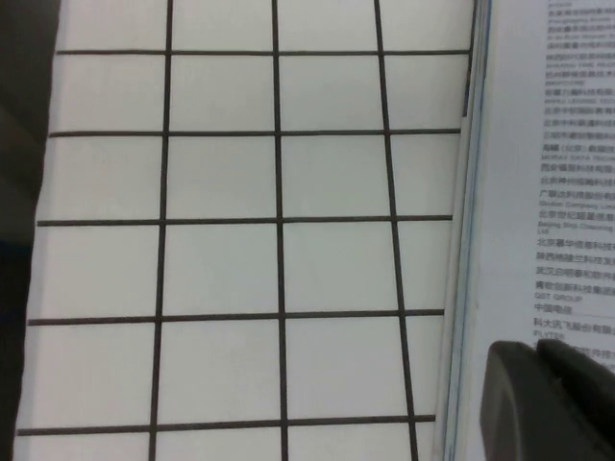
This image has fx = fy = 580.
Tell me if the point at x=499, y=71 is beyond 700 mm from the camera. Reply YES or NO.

NO.

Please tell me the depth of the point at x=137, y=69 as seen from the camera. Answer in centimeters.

Close to 31 cm.

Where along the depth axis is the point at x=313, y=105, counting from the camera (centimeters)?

Estimated at 31 cm.

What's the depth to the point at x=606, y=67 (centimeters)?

Estimated at 29 cm.

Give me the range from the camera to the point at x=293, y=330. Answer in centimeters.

27 cm.

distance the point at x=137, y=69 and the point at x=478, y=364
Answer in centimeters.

22 cm

